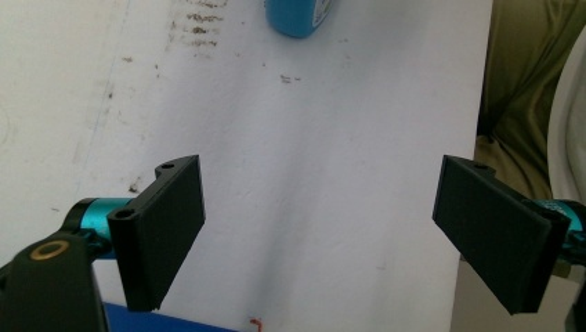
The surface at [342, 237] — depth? Around 9.1 inches.
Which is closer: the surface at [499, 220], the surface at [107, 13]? The surface at [499, 220].
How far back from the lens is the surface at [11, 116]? Around 8.9 inches.
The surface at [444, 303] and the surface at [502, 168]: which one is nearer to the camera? The surface at [444, 303].
